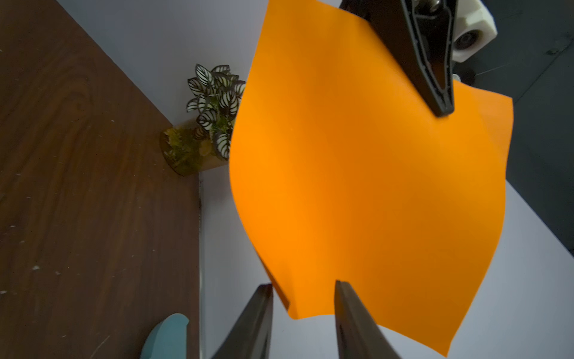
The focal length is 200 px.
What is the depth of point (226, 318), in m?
0.551
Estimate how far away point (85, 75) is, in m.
0.466
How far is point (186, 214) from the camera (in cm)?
67.4
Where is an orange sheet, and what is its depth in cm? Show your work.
Position in the image: (367, 185)
Edges: (232, 139), (503, 214)
Apparent size = sqrt((503 - 232)**2 + (214 - 139)**2) = 281 px
Physical size ~ 17.2 cm
Depth = focal length * physical size / apparent size = 200 * 17.2 / 281 = 12.2 cm
